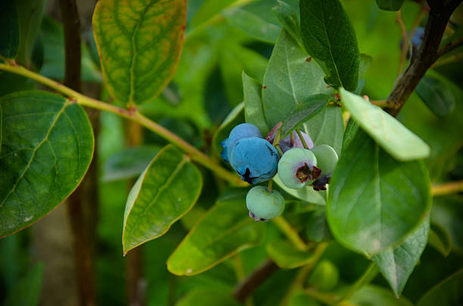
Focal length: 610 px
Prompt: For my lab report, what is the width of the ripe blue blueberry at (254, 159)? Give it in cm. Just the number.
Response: 1.4

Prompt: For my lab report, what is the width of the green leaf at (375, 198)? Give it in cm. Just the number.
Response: 2.9

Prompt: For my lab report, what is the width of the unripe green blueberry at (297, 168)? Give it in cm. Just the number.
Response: 1.2

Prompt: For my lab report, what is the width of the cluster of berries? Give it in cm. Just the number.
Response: 3.3

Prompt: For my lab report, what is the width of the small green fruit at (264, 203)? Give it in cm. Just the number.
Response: 1.2

